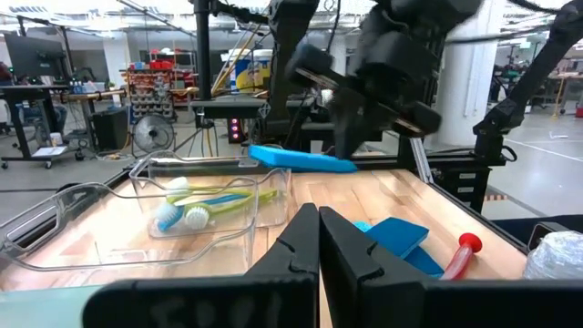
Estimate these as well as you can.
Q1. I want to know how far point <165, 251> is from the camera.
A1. Looks like 16.6 inches.

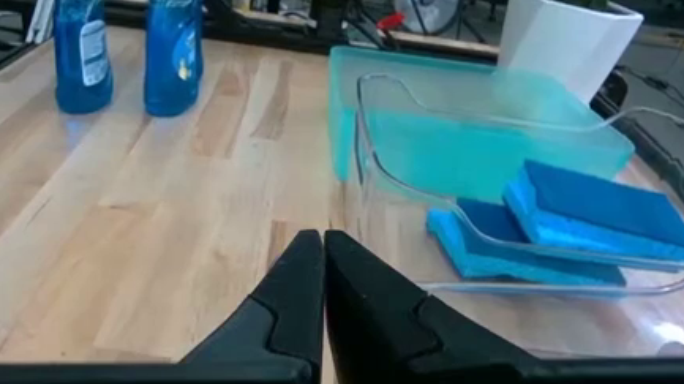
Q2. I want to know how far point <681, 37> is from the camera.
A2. Looks like 158.3 inches.

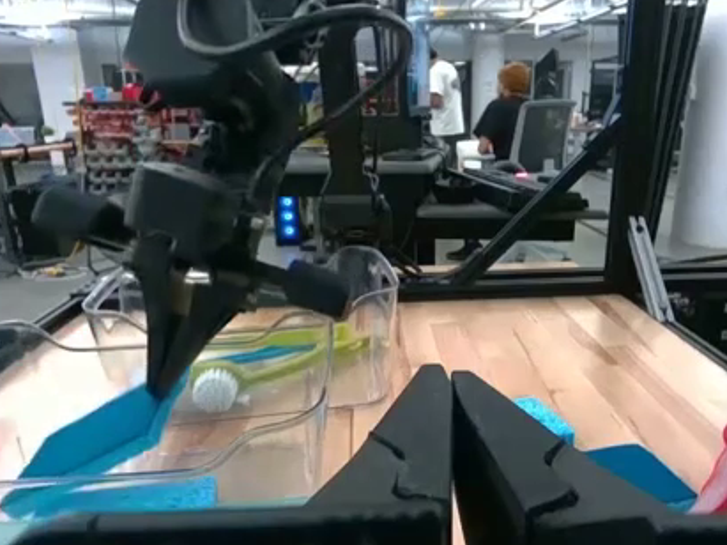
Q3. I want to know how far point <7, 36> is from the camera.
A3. Looks like 173.1 inches.

